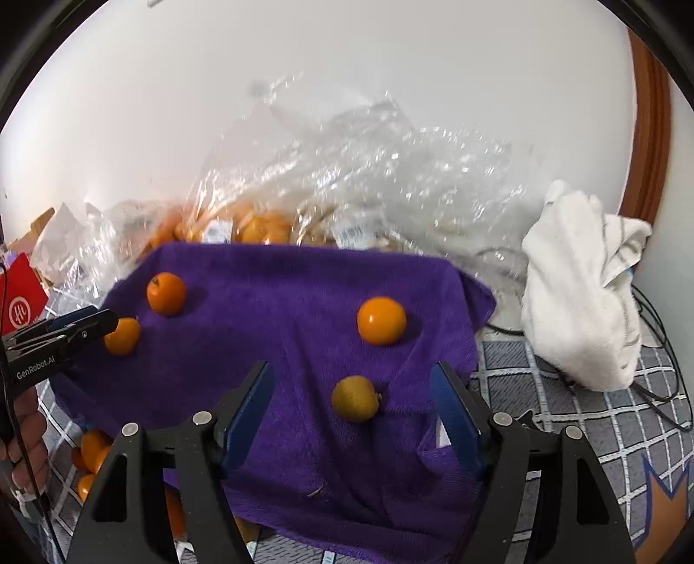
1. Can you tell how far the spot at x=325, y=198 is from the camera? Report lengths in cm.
Approx. 29.6 centimetres
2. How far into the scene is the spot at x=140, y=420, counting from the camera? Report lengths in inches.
Approx. 5.3 inches
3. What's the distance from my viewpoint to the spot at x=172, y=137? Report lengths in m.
Approx. 0.316 metres
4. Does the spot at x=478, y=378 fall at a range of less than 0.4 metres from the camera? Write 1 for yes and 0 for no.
1
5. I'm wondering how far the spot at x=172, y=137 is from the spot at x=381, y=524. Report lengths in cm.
Approx. 53.9 centimetres
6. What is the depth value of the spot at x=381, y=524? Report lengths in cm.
Approx. 9.6 centimetres
